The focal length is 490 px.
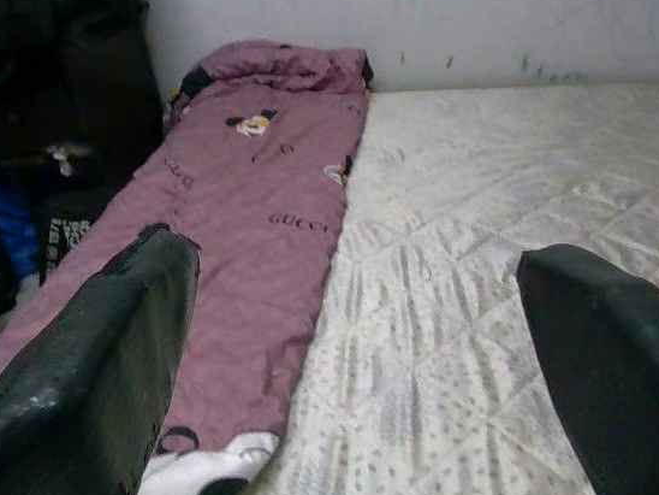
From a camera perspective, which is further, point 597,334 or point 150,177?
point 150,177

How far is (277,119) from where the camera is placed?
1.091 m

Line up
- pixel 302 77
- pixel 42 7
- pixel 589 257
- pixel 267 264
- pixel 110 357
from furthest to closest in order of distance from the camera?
1. pixel 302 77
2. pixel 42 7
3. pixel 267 264
4. pixel 589 257
5. pixel 110 357

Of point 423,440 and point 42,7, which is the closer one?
point 423,440

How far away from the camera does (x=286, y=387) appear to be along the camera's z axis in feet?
1.693

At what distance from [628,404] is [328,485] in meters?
0.429

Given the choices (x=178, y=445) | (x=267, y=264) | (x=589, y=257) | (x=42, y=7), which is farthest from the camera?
(x=42, y=7)

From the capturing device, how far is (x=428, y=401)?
1.686ft

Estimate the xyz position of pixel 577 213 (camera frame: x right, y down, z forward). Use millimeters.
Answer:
(389, -53, 771)

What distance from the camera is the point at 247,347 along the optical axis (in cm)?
55.5

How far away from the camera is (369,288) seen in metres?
0.664

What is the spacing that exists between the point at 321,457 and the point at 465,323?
24.1cm

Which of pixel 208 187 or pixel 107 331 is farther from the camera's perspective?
pixel 208 187

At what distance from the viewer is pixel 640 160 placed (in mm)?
894

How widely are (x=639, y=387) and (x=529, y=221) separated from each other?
29.57 inches

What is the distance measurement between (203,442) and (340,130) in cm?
71.8

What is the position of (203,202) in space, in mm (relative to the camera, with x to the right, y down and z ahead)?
(-218, -77, 839)

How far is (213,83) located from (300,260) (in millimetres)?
761

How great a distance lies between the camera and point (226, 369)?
0.533m

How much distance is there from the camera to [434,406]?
0.508 metres

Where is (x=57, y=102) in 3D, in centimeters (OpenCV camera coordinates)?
(-57.7, -30.6, 101.2)

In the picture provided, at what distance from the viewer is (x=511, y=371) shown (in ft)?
1.762
